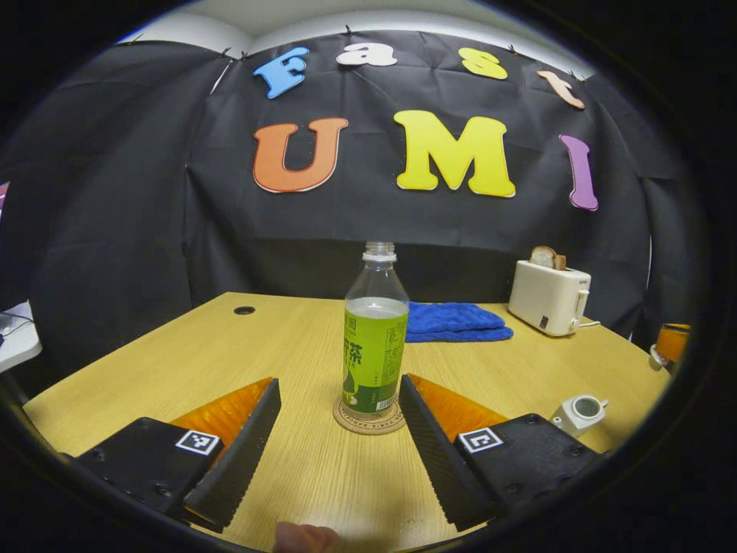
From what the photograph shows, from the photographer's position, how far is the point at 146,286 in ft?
1.673

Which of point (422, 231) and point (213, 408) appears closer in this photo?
point (213, 408)

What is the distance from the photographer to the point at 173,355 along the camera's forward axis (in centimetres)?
27.9

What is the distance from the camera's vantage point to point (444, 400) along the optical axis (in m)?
0.112

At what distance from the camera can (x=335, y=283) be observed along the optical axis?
0.641 meters

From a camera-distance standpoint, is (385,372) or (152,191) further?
(152,191)

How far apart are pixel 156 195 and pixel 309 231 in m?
0.529

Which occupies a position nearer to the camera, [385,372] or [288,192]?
[385,372]

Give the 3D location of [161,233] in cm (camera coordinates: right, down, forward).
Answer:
(-63.0, -15.9, 54.7)

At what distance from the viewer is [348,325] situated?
0.199 metres

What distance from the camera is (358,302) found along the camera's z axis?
19.6 centimetres

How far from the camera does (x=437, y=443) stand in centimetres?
7.6

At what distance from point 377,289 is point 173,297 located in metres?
0.743

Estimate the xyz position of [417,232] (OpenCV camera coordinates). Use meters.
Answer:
(0.125, -0.126, 0.606)

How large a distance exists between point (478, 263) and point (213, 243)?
30.48 inches

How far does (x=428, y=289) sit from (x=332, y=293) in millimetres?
258

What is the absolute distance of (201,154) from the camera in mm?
582
